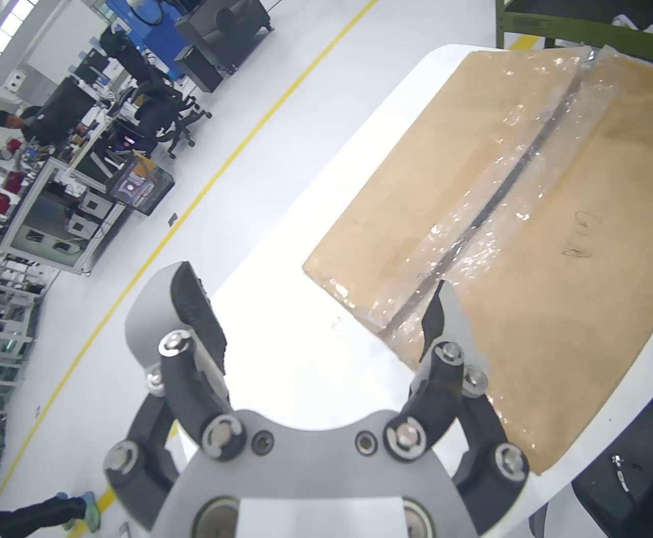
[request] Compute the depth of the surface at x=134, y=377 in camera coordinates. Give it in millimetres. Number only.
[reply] 1663
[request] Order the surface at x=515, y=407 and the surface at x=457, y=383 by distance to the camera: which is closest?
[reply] surface at x=457, y=383
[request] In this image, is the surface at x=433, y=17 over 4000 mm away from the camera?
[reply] No.
